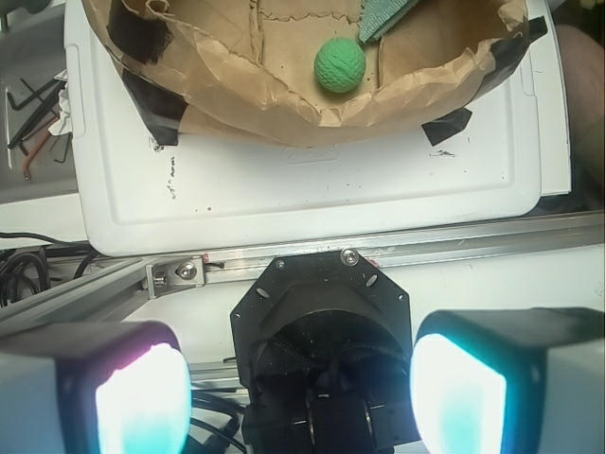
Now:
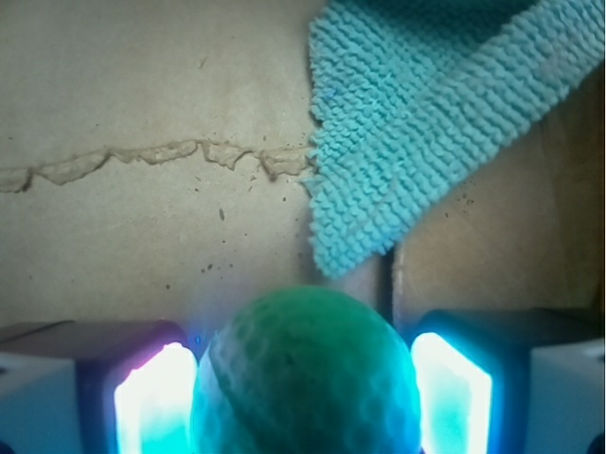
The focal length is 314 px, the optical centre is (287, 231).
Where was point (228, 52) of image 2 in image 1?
out of view
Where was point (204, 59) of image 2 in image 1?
out of view
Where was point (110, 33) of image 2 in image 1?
out of view
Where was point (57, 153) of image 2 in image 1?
[308, 21]
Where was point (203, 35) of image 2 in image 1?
out of view
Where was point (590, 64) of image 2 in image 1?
out of view
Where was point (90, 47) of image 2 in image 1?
out of view
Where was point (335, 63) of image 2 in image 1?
out of view
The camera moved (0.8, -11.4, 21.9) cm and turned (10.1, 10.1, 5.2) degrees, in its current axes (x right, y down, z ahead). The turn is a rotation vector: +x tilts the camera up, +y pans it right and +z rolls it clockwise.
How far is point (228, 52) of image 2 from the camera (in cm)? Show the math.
Match in image 1: out of view, so can't triangulate
Estimated depth ≈ 7.4 cm
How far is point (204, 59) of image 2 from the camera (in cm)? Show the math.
Match in image 1: out of view, so can't triangulate
Estimated depth ≈ 7.3 cm
